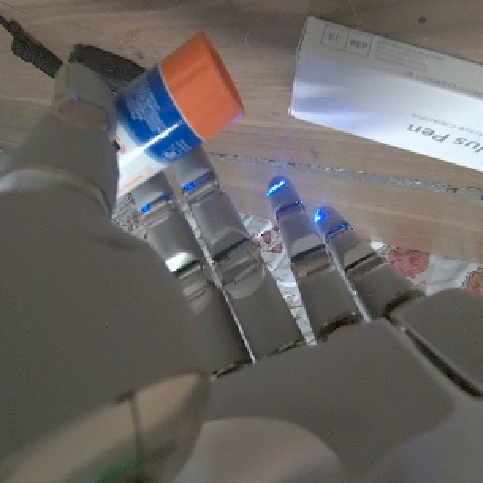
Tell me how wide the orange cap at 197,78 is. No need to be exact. 2 cm.
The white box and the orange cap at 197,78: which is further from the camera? The white box.
